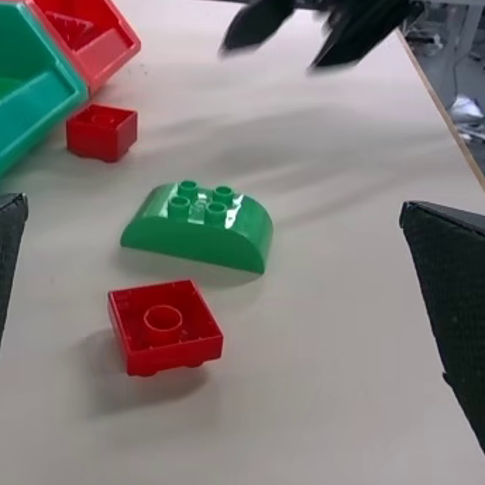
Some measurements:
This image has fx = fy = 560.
Question: how long the green block near (222,227) is? I need it in metres. Format: JSON
Answer: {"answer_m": 0.059}

Question: From the red block near (165,326), how far is the red bin near (71,3)? I need it in metres. Format: JSON
Answer: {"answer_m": 0.329}

Question: Please tell me whether the green block near (222,227) or the red bin near (71,3) is farther from the camera. Format: JSON
Answer: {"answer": "red bin"}

